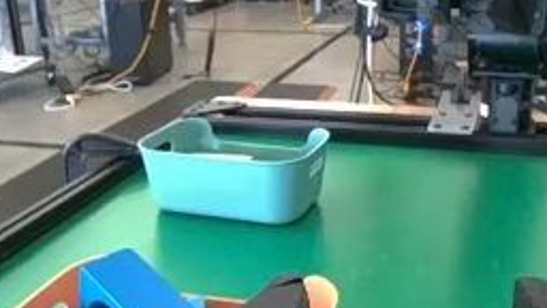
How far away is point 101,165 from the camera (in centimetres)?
64.4

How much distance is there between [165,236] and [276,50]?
138.45 inches

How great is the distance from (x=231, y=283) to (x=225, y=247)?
49 millimetres

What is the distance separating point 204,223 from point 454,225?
0.18m

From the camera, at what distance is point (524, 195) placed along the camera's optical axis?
0.50 m

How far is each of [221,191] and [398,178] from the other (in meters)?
0.14

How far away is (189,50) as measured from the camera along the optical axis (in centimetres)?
426.5

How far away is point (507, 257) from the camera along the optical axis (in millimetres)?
426

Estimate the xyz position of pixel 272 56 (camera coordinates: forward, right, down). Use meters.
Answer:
(3.880, 0.004, -0.534)

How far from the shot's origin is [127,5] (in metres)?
3.80

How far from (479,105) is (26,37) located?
3.79 metres

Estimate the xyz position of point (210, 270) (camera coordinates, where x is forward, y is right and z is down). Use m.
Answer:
(0.455, -0.040, 0.076)

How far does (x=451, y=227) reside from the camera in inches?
18.36

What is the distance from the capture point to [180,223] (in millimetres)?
524

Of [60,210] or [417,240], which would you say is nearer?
[417,240]

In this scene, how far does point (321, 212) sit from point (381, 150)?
0.12 metres

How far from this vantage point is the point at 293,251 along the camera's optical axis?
0.47 m

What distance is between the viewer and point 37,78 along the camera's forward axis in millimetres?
4032

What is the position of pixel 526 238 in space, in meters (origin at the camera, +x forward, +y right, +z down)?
(0.443, 0.168, 0.056)
